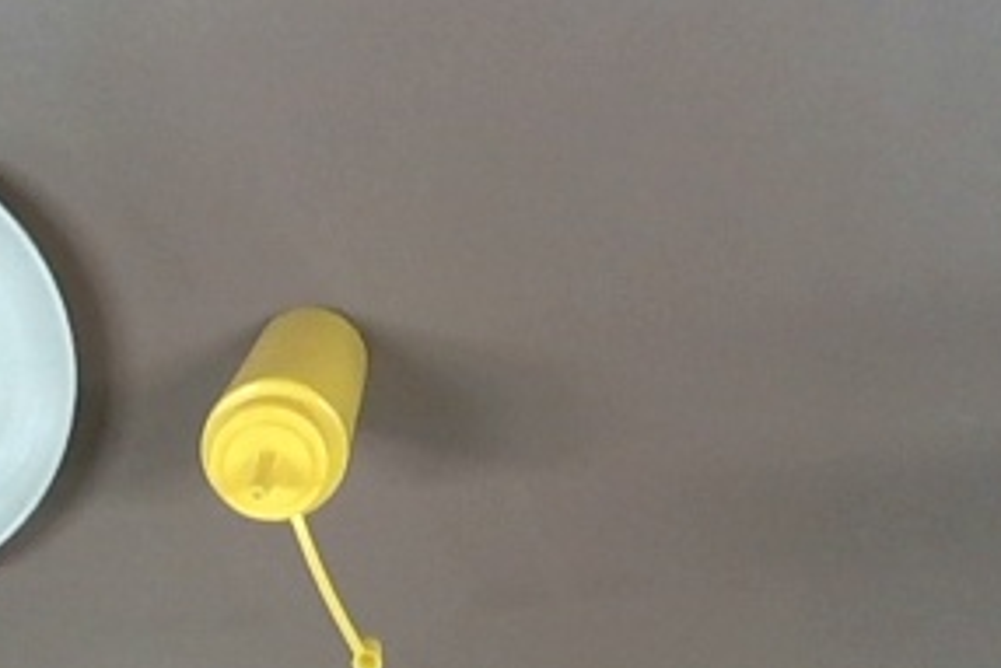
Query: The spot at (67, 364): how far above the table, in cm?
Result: 1.9cm.
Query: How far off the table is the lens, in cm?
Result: 56.0cm.
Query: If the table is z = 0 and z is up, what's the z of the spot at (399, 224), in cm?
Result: 0.0cm.
